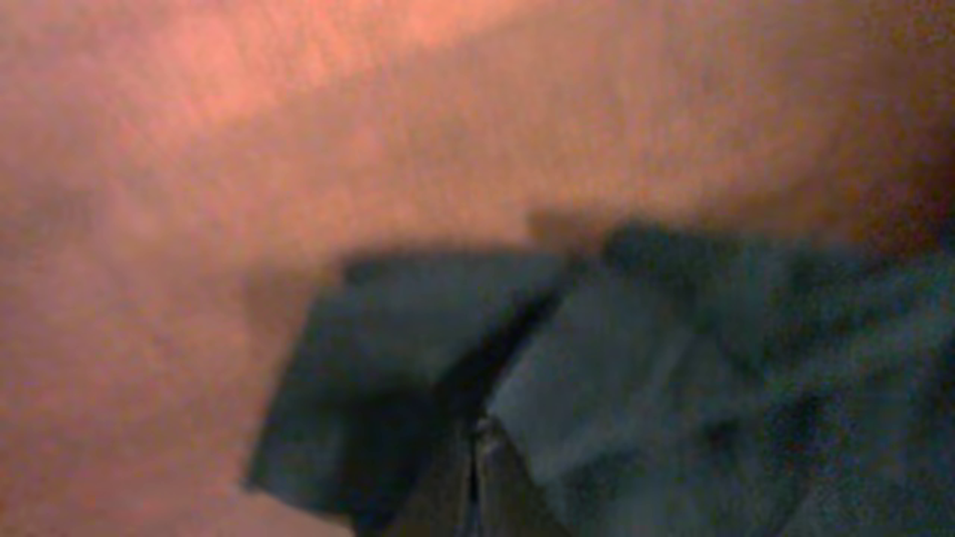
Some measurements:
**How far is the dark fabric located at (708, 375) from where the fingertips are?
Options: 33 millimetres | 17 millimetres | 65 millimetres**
65 millimetres

